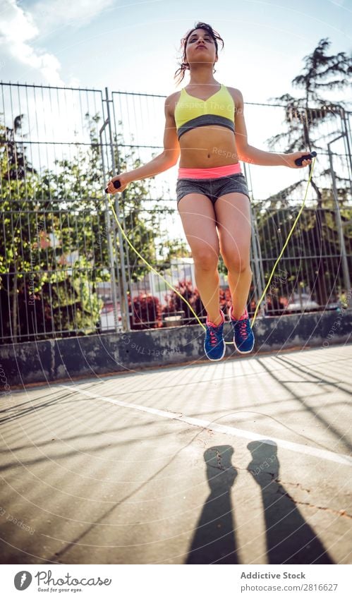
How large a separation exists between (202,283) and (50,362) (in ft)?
15.0

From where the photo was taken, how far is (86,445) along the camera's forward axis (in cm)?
266

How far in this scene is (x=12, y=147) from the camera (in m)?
7.76

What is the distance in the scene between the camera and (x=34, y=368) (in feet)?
23.2

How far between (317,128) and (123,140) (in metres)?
4.56

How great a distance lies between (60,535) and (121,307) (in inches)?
249

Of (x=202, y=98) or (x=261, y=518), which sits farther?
(x=202, y=98)

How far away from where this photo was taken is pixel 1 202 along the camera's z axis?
7422 millimetres

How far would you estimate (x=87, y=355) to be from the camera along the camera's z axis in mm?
7348

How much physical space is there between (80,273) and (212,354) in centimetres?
469

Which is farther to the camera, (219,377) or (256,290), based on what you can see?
(256,290)

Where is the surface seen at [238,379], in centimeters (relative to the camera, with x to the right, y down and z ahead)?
(69, 89, 515)

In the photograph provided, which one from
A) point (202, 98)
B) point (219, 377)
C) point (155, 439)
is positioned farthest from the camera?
point (219, 377)

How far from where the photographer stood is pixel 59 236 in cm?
769

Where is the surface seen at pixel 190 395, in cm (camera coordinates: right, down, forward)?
(13, 90, 435)

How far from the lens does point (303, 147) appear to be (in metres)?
11.9

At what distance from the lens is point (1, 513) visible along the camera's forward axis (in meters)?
1.74

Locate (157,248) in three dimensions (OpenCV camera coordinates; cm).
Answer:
(-35, -97, 886)

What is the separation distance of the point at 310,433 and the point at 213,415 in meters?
0.92

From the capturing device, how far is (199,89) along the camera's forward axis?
10.6 ft

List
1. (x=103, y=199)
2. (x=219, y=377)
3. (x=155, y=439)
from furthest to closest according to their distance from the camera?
(x=103, y=199)
(x=219, y=377)
(x=155, y=439)

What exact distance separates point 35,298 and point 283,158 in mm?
5589

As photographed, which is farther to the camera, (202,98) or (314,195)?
(314,195)
